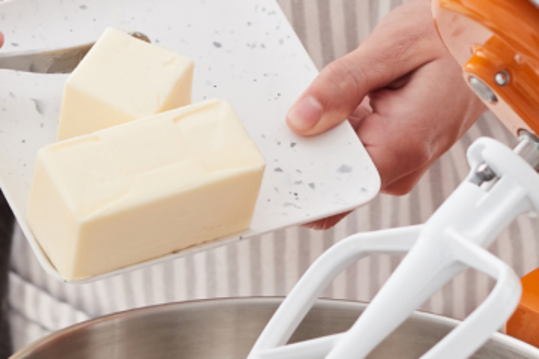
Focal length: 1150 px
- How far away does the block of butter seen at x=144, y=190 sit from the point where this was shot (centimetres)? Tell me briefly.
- Maybe 49.9 centimeters.
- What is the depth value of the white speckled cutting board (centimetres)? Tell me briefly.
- Around 60.4 centimeters.
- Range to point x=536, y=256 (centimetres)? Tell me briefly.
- I'd estimate 70.7 centimeters.
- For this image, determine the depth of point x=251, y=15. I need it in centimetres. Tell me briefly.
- Roughly 62.5 centimeters.
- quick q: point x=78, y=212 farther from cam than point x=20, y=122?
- no
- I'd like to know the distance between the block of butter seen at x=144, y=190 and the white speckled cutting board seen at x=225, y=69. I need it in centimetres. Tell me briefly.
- Approximately 12.4 centimeters.
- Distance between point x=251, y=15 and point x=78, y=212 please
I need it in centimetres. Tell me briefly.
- Approximately 18.2 centimeters.
